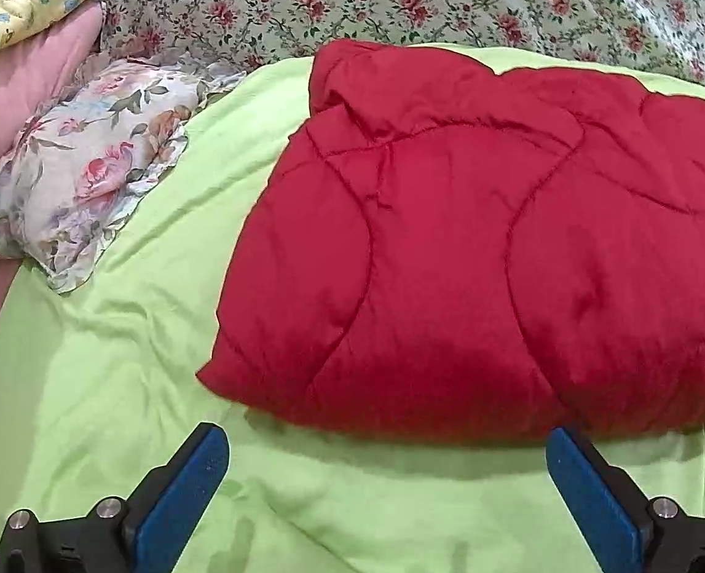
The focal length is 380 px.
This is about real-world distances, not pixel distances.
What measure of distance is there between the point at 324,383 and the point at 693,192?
230mm

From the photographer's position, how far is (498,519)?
16.0 centimetres

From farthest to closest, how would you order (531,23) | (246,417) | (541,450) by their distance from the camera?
(531,23) → (246,417) → (541,450)

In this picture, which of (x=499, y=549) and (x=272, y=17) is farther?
(x=272, y=17)

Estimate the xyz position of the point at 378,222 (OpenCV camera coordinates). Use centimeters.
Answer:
(1.2, -3.0, 17.5)

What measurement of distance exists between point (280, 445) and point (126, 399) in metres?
0.138

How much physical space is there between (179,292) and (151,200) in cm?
18.1

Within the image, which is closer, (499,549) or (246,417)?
(499,549)

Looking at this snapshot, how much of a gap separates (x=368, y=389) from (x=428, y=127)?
160 millimetres

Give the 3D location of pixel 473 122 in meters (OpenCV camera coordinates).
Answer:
(0.071, -0.102, 0.207)

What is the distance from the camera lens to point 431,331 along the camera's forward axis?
0.487ft

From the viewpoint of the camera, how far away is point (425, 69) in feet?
0.777

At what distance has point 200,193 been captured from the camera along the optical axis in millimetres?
386

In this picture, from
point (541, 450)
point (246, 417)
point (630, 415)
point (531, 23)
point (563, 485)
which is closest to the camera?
point (563, 485)

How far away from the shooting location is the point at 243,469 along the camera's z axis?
0.652ft

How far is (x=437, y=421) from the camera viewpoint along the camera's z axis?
0.515 ft

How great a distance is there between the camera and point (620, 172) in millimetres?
163

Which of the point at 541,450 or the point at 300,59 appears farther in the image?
the point at 300,59

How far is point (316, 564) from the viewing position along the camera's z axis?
0.529ft

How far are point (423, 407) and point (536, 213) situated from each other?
10.2cm

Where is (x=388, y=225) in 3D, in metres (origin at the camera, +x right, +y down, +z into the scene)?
(0.016, -0.028, 0.173)

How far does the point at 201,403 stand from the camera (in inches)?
9.03

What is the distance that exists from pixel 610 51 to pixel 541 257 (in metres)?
0.553
